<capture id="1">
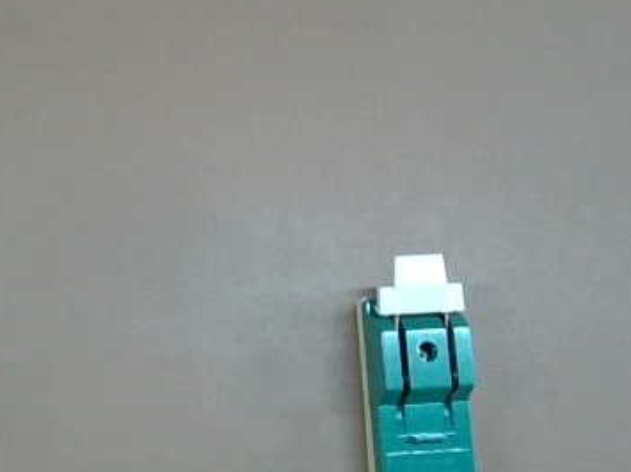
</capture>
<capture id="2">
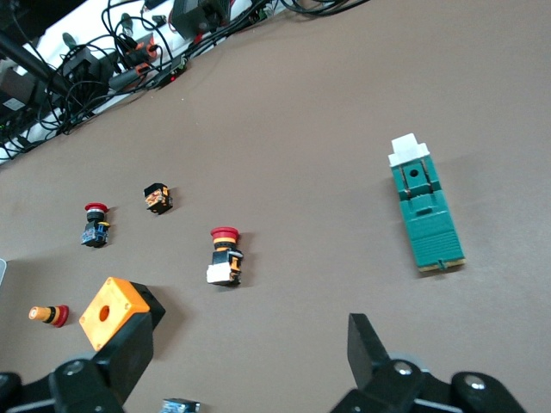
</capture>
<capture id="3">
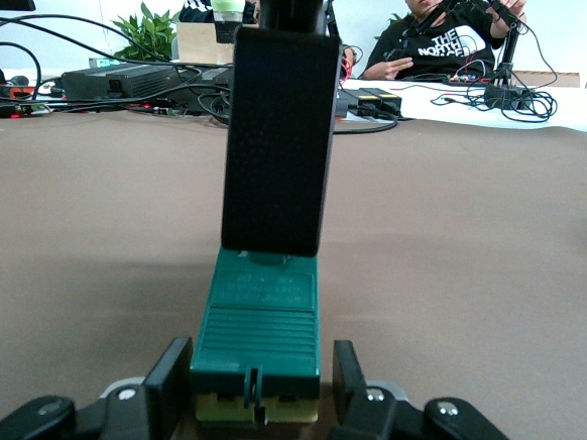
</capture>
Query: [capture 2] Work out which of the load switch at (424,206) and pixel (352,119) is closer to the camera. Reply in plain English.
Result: The load switch at (424,206) is the nearer one.
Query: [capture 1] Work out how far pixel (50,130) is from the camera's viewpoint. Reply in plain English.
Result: Roughly 36.3 centimetres from the viewpoint.
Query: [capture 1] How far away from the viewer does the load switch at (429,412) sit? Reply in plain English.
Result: Roughly 31.7 centimetres from the viewpoint.
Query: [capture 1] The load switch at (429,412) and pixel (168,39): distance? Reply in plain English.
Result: Straight line: 24.2 centimetres.
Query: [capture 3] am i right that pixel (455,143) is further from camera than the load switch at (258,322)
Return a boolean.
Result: true
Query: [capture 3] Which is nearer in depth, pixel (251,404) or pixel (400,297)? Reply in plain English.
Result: Pixel (251,404) is closest.
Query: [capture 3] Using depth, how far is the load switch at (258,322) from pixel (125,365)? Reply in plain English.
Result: Just about 6.7 centimetres.
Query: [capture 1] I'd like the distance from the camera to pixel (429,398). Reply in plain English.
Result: Estimated at 31.5 centimetres.
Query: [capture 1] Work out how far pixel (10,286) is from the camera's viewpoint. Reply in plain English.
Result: 34.1 centimetres.
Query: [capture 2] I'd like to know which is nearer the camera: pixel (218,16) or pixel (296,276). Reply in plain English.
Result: Closer: pixel (296,276)
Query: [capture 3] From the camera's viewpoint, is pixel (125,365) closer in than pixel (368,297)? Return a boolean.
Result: true
